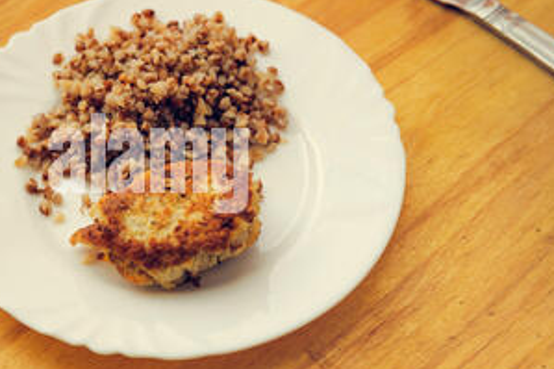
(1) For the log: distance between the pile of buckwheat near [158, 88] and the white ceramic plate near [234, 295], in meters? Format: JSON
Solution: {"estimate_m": 0.100}
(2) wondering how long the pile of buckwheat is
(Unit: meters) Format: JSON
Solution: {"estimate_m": 0.117}
